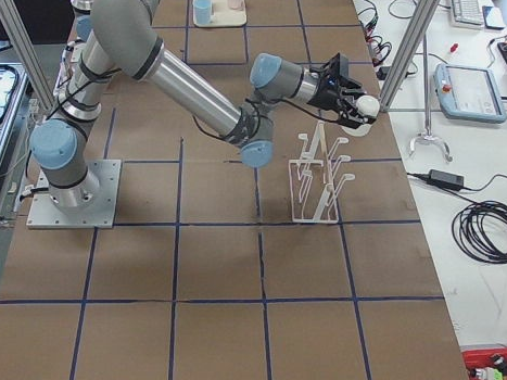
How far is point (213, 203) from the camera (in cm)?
121.9
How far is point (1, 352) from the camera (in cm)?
100.0
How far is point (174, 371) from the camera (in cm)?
97.3
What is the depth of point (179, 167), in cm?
128.9
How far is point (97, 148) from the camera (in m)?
1.328
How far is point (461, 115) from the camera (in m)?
1.465
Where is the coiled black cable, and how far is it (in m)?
(489, 231), 1.236 m
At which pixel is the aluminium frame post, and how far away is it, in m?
(423, 12), 1.106 m
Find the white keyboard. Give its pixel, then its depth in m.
(467, 12), 1.761 m
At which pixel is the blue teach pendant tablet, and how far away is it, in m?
(470, 93), 1.520 m
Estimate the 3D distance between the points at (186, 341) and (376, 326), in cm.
48.5
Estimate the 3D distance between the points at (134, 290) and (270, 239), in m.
0.410
